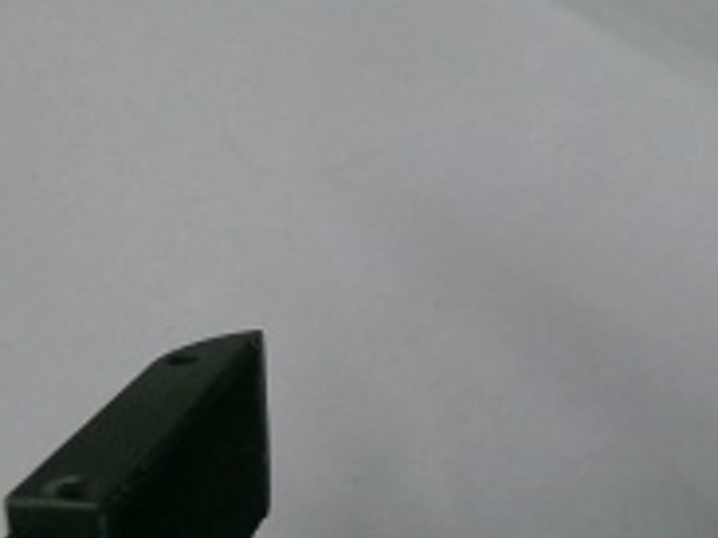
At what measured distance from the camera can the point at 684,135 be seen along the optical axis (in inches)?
6.32

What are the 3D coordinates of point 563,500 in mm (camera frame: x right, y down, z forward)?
(30, 34, 120)

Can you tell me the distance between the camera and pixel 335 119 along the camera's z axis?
7.07 inches

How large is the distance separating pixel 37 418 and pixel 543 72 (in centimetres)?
11.6

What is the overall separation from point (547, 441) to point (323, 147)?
0.257 ft

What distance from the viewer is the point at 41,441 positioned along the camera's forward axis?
144 millimetres

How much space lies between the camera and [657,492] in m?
0.118

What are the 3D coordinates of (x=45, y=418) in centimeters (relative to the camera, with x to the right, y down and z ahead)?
(-5.0, 2.5, 14.6)

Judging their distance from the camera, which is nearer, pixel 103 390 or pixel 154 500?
pixel 154 500

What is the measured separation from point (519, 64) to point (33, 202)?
0.102 meters

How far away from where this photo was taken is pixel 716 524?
0.113m

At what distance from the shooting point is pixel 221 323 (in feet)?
0.498

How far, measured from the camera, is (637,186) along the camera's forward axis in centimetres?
15.4

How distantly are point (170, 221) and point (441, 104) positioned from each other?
58mm

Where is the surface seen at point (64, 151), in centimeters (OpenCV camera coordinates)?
(-5.9, -2.4, 18.7)

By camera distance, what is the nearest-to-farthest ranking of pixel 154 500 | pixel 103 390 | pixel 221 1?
pixel 154 500
pixel 103 390
pixel 221 1

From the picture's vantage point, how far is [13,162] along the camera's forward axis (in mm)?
188

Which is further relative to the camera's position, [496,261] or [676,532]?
[496,261]

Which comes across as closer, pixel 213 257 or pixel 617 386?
pixel 617 386

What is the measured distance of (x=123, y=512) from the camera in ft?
0.210

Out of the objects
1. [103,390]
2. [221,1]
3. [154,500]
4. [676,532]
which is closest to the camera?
[154,500]

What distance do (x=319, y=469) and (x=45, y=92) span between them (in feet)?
0.378

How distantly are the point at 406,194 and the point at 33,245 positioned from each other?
7.1 centimetres
